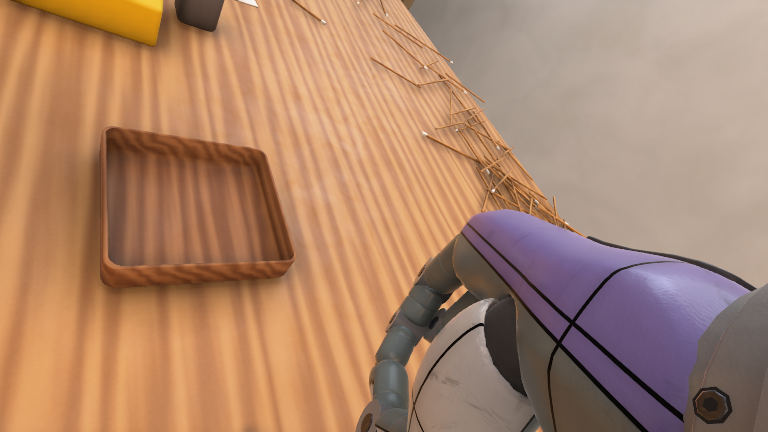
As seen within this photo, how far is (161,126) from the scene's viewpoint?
0.392 metres

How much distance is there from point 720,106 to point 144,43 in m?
1.982

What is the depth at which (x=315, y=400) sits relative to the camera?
304mm

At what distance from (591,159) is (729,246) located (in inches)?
25.85

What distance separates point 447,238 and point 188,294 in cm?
34.5

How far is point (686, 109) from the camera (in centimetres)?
164.1

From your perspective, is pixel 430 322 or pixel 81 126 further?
pixel 81 126

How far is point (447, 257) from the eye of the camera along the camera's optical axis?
0.153m

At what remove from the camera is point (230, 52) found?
542 millimetres

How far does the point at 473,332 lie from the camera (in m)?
0.087

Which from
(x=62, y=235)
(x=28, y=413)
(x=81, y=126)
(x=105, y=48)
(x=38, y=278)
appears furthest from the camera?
(x=105, y=48)

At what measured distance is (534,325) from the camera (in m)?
0.072

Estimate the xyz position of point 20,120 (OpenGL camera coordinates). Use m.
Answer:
(-0.296, 0.078, -0.316)

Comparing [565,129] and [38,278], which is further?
[565,129]

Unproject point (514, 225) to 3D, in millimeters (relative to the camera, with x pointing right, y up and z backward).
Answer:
(37, -3, -110)

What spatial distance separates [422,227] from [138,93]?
0.362 metres

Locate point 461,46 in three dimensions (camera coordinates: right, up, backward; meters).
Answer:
(0.519, 1.135, -2.598)

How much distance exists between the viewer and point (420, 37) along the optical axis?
43.94 inches

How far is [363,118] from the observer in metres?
0.631

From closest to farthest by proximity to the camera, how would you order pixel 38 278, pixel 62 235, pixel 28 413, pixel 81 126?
pixel 28 413 → pixel 38 278 → pixel 62 235 → pixel 81 126

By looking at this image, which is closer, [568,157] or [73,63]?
[73,63]

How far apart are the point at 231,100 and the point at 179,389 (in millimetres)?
342
